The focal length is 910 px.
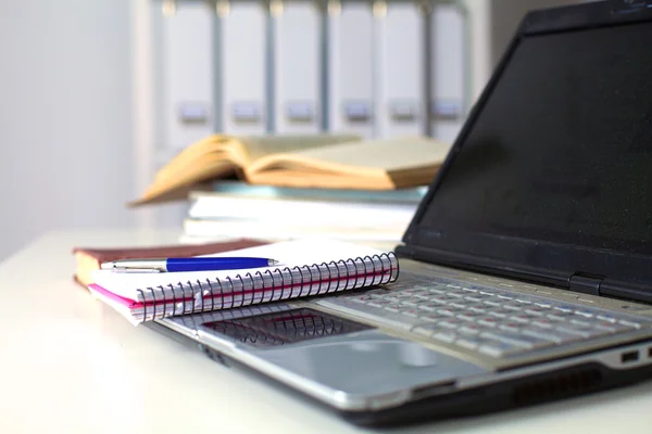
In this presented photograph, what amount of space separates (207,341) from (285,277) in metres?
0.09

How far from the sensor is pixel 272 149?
3.70 ft

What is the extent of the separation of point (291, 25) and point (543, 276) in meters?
1.65

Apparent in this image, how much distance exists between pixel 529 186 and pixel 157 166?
167 centimetres

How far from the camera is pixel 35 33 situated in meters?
2.57

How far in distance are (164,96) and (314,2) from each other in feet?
1.38

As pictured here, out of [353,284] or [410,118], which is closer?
[353,284]

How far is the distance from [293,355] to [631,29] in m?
0.36

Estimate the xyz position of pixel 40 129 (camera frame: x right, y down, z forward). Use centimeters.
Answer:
(-81, -25, 259)

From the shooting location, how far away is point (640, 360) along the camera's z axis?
399 mm

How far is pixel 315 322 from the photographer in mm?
460

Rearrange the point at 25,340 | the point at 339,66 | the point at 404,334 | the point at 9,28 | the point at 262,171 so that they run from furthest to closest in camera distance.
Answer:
the point at 9,28 > the point at 339,66 > the point at 262,171 > the point at 25,340 > the point at 404,334

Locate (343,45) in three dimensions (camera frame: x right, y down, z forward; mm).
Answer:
(42, -399, 2115)

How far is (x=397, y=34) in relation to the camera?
2.14 metres

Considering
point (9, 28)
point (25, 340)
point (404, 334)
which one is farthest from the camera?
point (9, 28)

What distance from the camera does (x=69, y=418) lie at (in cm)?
38

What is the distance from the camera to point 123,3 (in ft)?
8.46

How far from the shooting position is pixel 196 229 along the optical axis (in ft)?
3.30

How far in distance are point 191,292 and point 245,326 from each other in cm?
5

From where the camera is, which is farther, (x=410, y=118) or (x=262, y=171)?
(x=410, y=118)

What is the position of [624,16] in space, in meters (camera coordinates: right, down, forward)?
(0.20, -0.14, 0.62)

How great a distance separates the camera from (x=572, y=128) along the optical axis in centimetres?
62

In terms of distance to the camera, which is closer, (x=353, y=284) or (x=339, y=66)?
(x=353, y=284)
